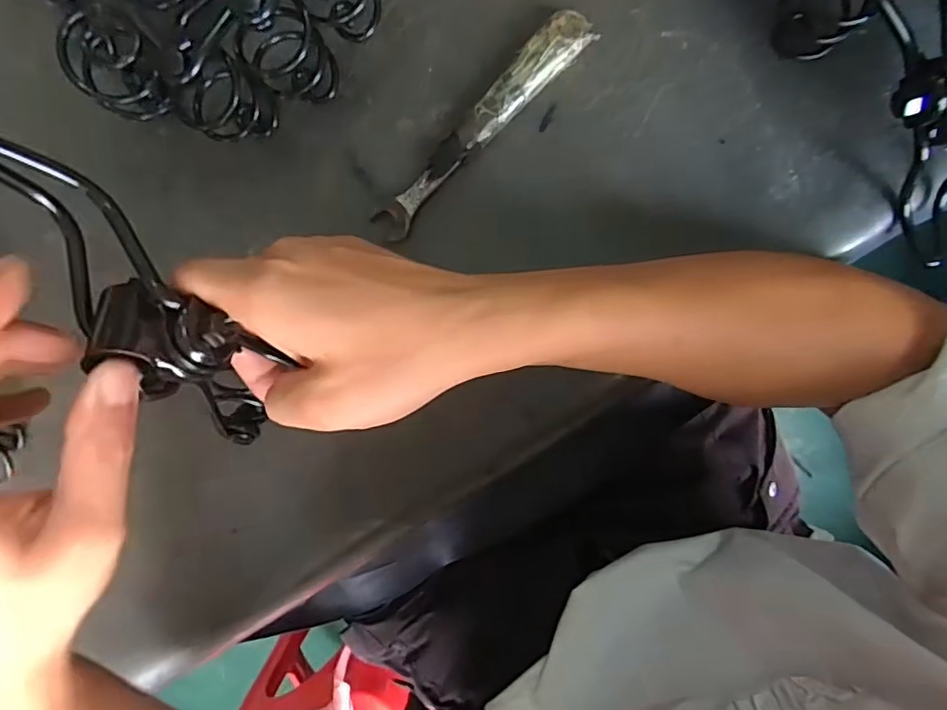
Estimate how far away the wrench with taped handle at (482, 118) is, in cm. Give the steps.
Edges: (585, 17), (380, 227)
True span ≈ 17.5 cm
Span in pixels = √((585 - 380)² + (227 - 17)²) = 293 px
Focal length ≈ 550 px
Depth = focal length × true span / span in pixels = 550 × 17.5 / 293 = 32.8 cm
